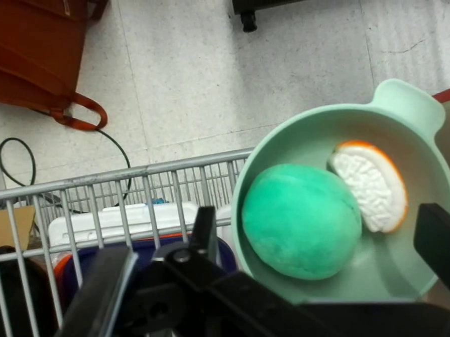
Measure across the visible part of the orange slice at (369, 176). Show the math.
Physical span ≈ 5.6 cm
Endpoints: (348, 141), (398, 226)
Span in pixels = sqrt((398 - 348)^2 + (226 - 141)^2) = 99 px
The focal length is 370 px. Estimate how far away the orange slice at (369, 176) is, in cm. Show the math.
Distance = focal length * physical span / span in pixels = 370 * 5.6 / 99 = 20.9 cm
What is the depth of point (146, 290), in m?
0.109
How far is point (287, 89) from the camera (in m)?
0.931
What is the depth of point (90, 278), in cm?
10.3
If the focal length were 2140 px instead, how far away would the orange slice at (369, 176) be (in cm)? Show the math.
Distance = focal length * physical span / span in pixels = 2140 * 5.6 / 99 = 121.1 cm
